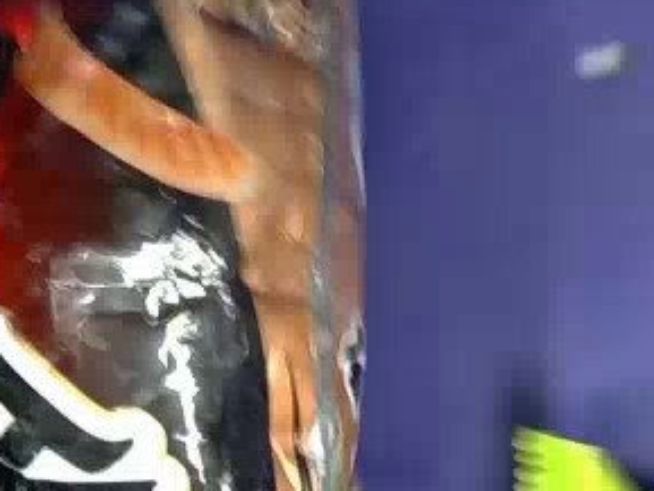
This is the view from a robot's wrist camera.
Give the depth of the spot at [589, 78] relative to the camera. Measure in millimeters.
205

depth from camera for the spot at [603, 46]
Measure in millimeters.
204

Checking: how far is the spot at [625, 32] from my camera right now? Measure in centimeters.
20.3

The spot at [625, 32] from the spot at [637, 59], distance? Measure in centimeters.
0.7

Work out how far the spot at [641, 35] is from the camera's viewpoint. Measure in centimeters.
20.3

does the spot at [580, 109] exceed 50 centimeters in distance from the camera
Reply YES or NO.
NO.

